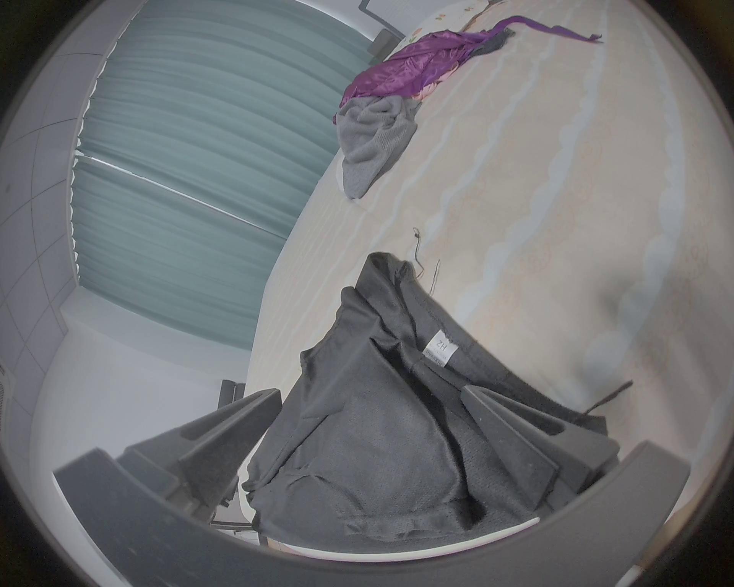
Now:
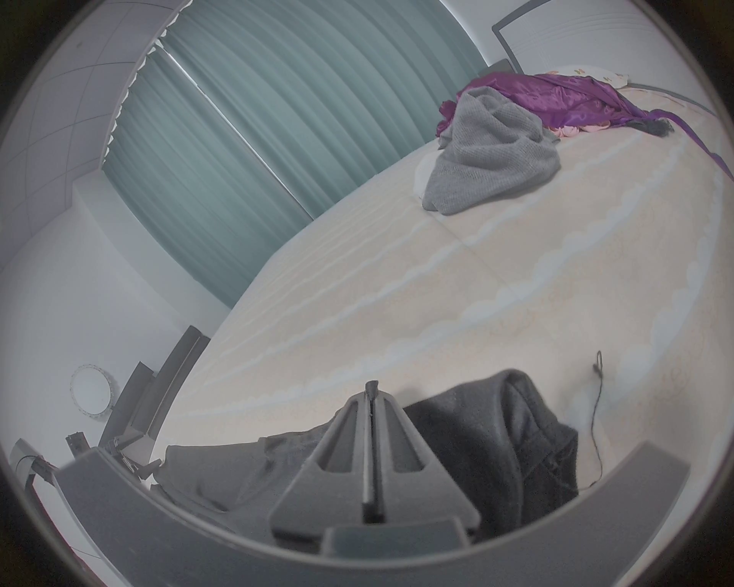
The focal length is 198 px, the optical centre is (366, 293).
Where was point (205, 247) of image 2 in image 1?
[204, 306]
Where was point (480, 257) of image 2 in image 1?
[373, 215]
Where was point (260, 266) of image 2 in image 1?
[259, 301]
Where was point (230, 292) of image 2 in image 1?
[243, 336]
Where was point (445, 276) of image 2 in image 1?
[361, 234]
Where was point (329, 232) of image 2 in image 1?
[301, 243]
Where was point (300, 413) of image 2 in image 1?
[318, 339]
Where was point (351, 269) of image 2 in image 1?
[321, 258]
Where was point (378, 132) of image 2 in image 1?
[306, 141]
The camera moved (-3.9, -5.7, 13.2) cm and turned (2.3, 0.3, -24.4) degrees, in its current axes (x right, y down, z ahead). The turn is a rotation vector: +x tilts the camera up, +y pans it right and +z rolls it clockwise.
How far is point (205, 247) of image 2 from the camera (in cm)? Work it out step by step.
Same point in image 1: (204, 306)
Lens distortion: too large to triangulate
Estimated depth ≈ 162.7 cm
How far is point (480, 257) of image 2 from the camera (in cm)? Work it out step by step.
Same point in image 1: (373, 215)
Lens distortion: too large to triangulate
Estimated depth ≈ 14.4 cm
